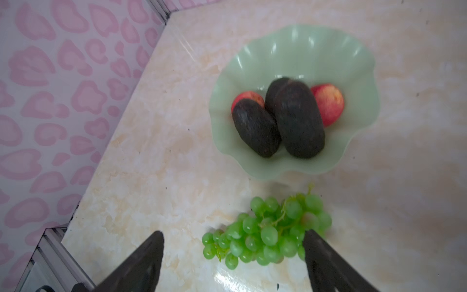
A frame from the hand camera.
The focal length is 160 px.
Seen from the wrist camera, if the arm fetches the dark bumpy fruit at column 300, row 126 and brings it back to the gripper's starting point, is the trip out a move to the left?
no
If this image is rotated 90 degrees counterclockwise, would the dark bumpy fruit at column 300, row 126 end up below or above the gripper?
above
